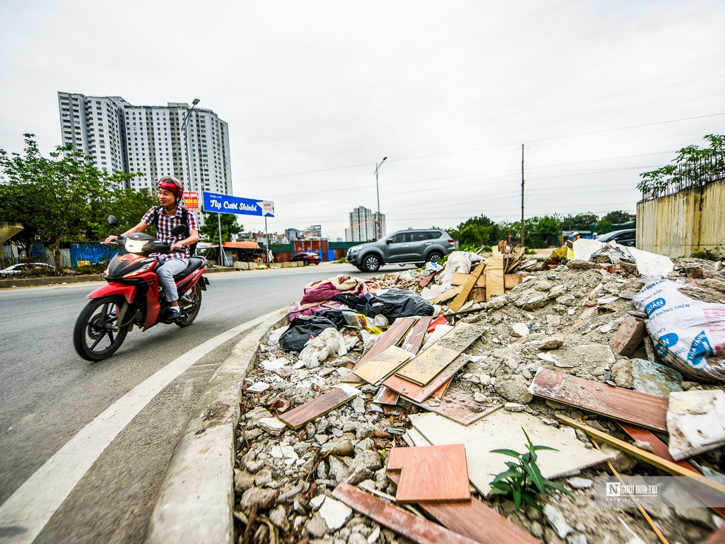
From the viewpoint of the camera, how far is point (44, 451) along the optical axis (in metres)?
1.64

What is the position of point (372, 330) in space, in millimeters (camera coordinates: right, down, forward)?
(119, 655, 3587)

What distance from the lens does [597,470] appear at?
133 centimetres

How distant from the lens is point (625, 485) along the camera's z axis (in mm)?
1250

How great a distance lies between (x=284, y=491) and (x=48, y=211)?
18647 millimetres

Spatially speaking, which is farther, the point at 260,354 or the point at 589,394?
the point at 260,354

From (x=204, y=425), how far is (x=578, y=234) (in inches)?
543

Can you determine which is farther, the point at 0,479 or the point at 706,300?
the point at 706,300

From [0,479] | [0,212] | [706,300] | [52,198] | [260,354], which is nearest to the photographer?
[0,479]

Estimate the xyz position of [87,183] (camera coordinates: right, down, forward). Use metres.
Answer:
(-12.53, -4.02, 14.90)

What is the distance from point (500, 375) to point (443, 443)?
2.43ft

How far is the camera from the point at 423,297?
18.0ft

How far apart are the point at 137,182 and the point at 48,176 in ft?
88.3

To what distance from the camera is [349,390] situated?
6.99ft

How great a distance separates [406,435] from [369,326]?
6.84ft

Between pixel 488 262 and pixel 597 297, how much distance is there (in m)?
1.88

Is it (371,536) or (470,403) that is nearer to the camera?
(371,536)

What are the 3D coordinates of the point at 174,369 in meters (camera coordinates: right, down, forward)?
(-1.57, 0.82, 2.72)

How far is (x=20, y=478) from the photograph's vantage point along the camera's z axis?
145 cm

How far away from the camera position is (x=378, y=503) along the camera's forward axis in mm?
1223

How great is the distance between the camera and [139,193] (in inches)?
955

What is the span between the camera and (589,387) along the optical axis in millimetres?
1772

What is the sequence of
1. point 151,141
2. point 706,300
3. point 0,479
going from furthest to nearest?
point 151,141 → point 706,300 → point 0,479
